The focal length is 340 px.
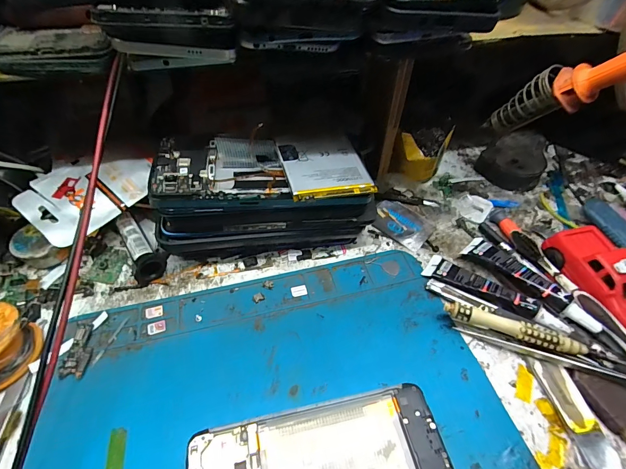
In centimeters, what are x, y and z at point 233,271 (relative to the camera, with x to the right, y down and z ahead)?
(-6.8, 3.2, 29.2)

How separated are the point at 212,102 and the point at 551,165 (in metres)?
0.389

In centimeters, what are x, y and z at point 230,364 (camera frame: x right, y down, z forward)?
(-5.8, 9.2, 23.9)

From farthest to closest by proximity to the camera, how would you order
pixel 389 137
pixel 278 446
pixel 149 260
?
pixel 389 137, pixel 149 260, pixel 278 446

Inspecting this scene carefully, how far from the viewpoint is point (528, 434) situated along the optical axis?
0.217 meters

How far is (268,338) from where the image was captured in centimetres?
25.2

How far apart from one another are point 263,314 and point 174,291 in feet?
0.255

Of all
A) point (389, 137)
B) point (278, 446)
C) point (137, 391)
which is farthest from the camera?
point (389, 137)

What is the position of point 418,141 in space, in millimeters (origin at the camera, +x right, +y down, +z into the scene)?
(110, -96, 353)

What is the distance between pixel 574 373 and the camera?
23.6 cm

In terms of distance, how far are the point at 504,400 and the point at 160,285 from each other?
27.0 centimetres

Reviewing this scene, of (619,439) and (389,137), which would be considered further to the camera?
(389,137)

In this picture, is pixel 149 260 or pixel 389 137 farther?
pixel 389 137

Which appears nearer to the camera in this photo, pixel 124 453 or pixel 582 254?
pixel 124 453

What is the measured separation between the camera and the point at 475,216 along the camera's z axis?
33.9cm

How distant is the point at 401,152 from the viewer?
0.340 m

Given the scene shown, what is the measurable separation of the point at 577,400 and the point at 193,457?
0.812 feet

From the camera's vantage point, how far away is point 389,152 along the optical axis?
340 millimetres

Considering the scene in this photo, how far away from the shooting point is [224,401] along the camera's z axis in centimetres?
22.4

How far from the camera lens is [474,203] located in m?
0.350

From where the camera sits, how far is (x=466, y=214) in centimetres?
34.1

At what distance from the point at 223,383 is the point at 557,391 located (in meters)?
0.226
